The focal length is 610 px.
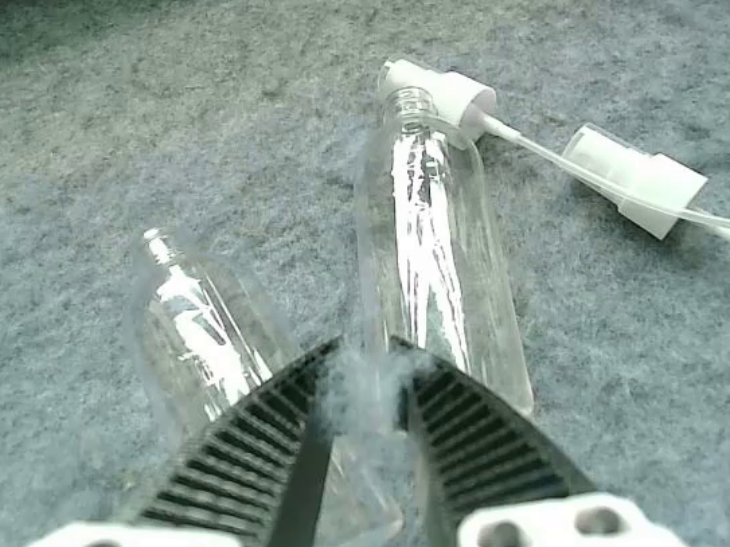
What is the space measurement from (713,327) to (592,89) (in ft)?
0.327

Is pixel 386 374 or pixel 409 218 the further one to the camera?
pixel 409 218

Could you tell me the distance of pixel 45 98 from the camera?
0.867 ft

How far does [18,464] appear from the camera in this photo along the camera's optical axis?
18.8 cm

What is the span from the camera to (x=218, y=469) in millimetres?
96

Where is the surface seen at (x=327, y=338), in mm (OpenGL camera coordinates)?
(-12, -20, -193)

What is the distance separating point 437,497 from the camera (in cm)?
9.1

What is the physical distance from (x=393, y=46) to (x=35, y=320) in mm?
171

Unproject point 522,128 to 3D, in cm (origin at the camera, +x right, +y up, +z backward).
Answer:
(5.8, 5.4, -22.2)

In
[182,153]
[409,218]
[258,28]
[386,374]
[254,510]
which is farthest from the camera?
[258,28]

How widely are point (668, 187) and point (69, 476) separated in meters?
0.200

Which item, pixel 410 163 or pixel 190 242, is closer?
pixel 410 163

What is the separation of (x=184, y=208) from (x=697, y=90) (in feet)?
0.635

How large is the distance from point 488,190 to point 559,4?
100 mm

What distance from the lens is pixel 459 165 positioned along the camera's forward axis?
18.4 centimetres

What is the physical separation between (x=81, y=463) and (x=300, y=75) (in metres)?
0.164

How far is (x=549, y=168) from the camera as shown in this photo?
0.696ft

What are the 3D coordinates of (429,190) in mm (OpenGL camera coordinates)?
(19, 24, -176)

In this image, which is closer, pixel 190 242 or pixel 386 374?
pixel 386 374

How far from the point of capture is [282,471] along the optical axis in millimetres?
96

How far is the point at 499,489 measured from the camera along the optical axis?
0.089m

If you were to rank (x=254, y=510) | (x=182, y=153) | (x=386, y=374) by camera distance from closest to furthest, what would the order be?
(x=254, y=510) < (x=386, y=374) < (x=182, y=153)

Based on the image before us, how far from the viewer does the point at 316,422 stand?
0.114 meters
